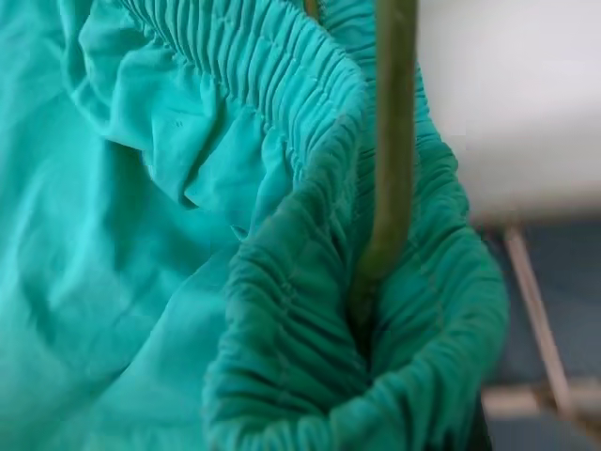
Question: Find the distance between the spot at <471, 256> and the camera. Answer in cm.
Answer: 7.3

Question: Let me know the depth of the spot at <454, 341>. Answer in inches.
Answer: 2.6

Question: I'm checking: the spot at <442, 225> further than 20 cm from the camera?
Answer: no

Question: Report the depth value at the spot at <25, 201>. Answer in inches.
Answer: 5.6

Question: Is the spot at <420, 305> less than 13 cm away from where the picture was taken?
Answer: yes

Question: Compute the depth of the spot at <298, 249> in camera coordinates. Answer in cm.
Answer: 7.0

